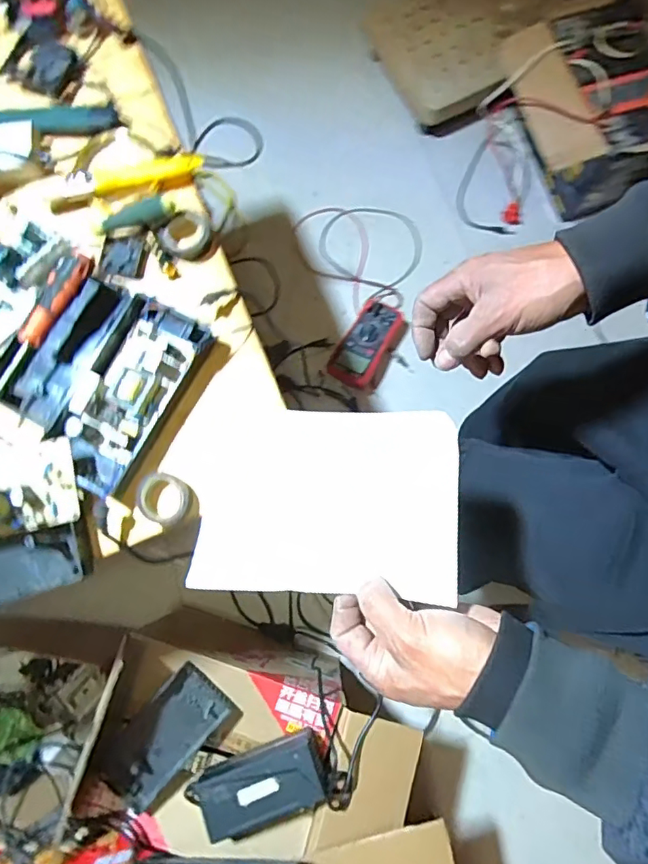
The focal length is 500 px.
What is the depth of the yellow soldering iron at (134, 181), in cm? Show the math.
Edge pixels: (50, 199), (204, 163)
Actual size across the line of sight ~ 16.0 cm
Apparent size = sqrt((204 - 50)**2 + (199 - 163)**2) = 158 px
Distance = focal length * actual size / apparent size = 500 * 16.0 / 158 = 50.6 cm
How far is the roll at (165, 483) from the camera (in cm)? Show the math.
Edge pixels: (136, 499), (191, 499)
Actual size across the line of sight ~ 5.0 cm
Apparent size = 191 - 136 = 55 px
Distance = focal length * actual size / apparent size = 500 * 5.0 / 55 = 45.5 cm
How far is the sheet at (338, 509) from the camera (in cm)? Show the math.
Edge pixels: (202, 509), (457, 509)
Actual size across the line of sight ~ 18.2 cm
Apparent size = 457 - 202 = 255 px
Distance = focal length * actual size / apparent size = 500 * 18.2 / 255 = 35.7 cm
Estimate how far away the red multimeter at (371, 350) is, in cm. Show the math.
Edge pixels: (388, 305), (346, 386)
Actual size across the line of sight ~ 19.0 cm
Apparent size = sqrt((388 - 346)**2 + (386 - 305)**2) = 91 px
Distance = focal length * actual size / apparent size = 500 * 19.0 / 91 = 104.4 cm
